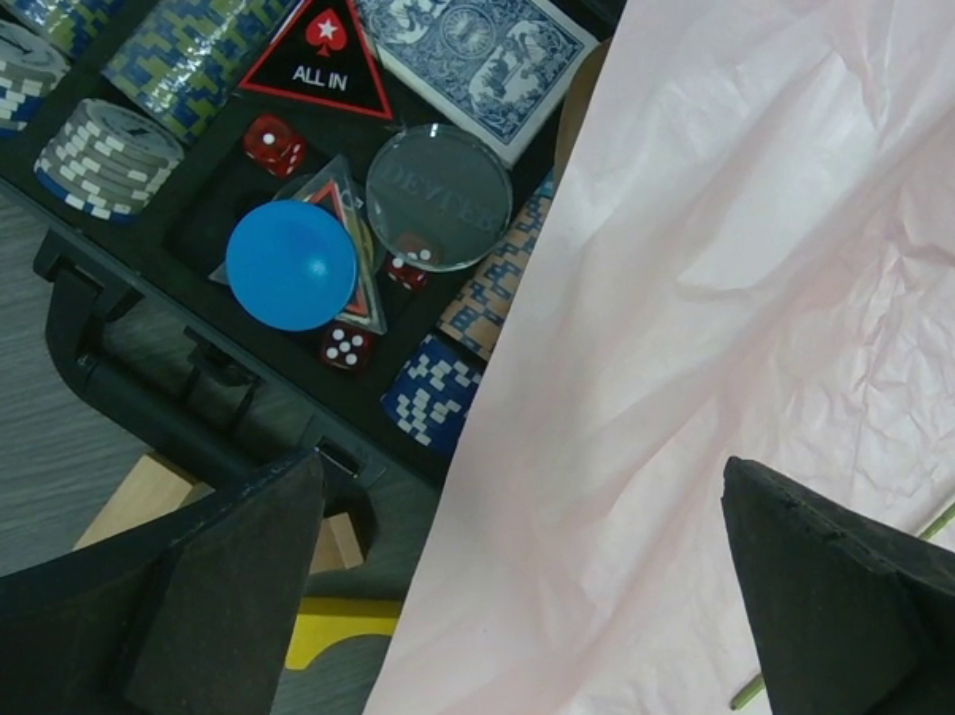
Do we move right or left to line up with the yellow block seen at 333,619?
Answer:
left
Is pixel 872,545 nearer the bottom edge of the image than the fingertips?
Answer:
yes
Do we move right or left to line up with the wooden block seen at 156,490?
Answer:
left
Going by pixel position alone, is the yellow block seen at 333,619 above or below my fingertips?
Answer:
below
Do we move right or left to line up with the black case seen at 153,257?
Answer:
left
